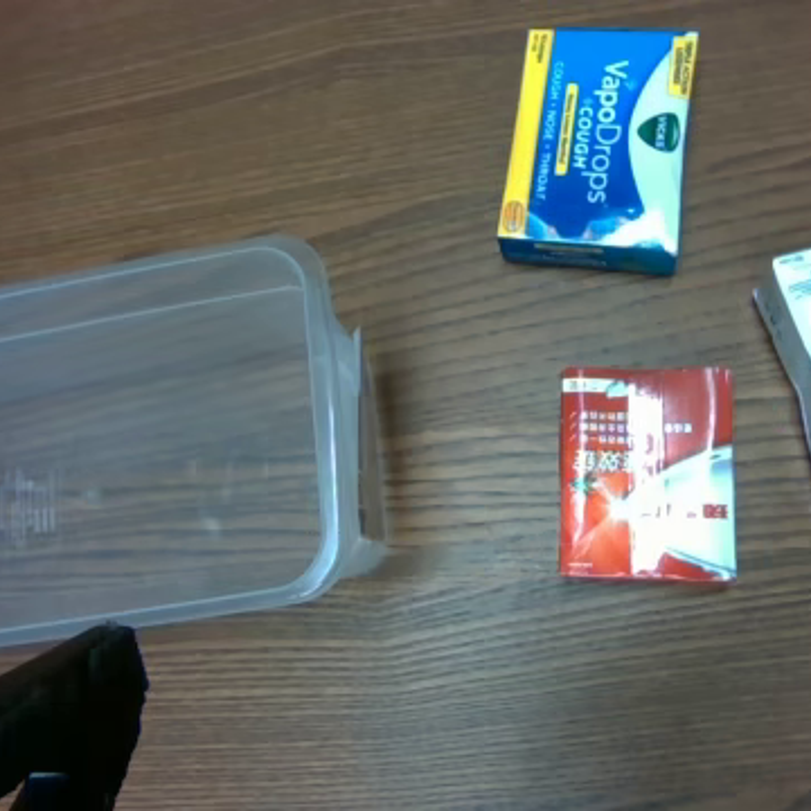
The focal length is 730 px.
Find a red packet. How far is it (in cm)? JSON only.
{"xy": [647, 417], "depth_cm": 30.2}
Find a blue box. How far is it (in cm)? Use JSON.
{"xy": [598, 156], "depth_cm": 33.2}
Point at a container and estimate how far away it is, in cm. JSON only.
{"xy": [70, 451], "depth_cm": 37.3}
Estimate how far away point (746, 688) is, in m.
0.301
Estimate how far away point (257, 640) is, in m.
0.336
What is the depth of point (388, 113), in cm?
39.0
